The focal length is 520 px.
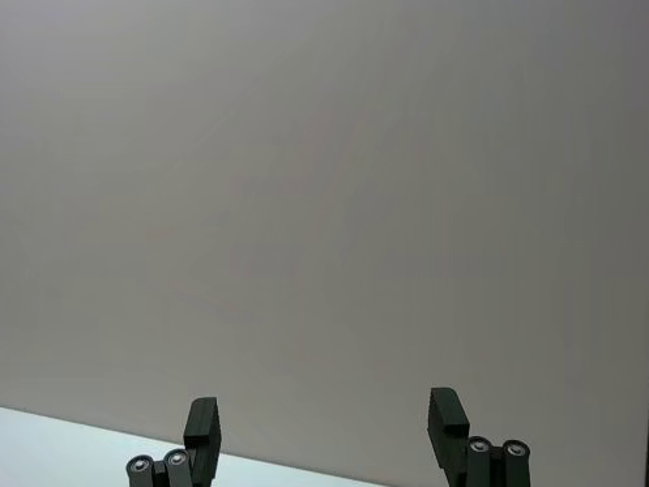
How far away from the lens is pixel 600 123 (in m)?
0.361

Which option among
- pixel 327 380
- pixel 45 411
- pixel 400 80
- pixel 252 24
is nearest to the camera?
pixel 400 80

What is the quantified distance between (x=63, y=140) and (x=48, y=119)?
0.029 metres

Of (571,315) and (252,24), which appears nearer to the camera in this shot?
(571,315)

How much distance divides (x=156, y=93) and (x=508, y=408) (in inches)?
16.92

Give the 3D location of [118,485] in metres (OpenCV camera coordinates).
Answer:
(-0.207, 0.243, 0.501)

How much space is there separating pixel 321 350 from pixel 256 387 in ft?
0.296

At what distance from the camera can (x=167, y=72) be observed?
488 mm

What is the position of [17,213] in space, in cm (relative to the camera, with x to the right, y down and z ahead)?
(-36.8, -3.6, 60.3)

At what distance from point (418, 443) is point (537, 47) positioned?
13.41 inches

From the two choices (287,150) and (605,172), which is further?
(287,150)

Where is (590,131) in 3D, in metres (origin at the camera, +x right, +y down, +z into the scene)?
(0.186, -0.078, 0.365)

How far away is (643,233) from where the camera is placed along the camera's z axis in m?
0.364

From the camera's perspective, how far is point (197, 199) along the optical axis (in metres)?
0.504

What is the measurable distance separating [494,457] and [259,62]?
0.391m

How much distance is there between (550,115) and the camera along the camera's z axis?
373 mm

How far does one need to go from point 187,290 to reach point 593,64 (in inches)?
16.05

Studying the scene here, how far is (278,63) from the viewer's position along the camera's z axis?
445mm

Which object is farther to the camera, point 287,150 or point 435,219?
point 287,150

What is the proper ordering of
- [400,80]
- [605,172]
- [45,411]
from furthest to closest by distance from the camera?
[45,411] → [400,80] → [605,172]

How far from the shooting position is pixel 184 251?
1.715 feet

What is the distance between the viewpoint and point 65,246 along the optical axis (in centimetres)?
58.3

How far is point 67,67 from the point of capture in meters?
0.530
